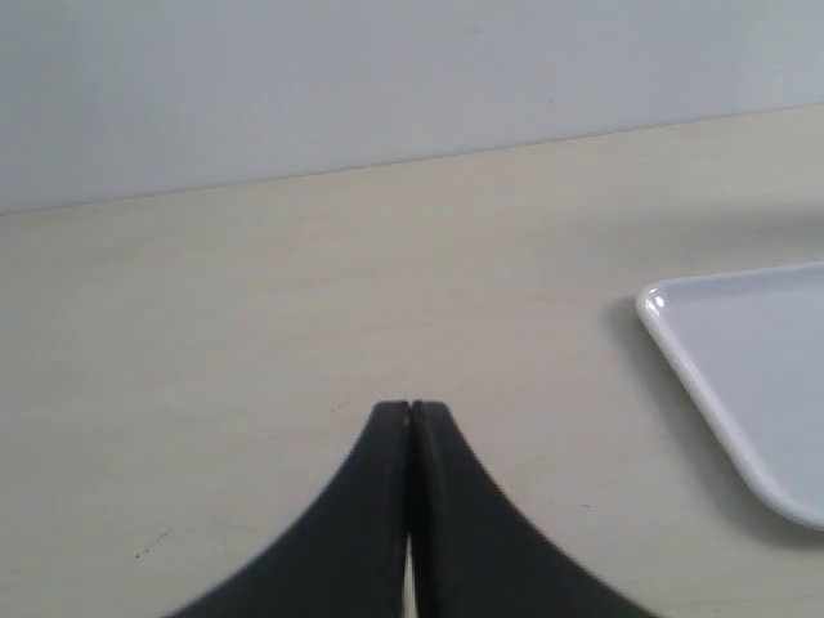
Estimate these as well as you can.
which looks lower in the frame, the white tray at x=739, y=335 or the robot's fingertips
The robot's fingertips are lower in the frame.
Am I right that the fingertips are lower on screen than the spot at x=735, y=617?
No.
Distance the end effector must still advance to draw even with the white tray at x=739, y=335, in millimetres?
About 246 millimetres.
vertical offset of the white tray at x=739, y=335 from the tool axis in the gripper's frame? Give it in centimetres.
You'd move 9.3 centimetres down.
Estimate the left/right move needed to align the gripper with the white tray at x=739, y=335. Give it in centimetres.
Around 19.6 centimetres to the right.
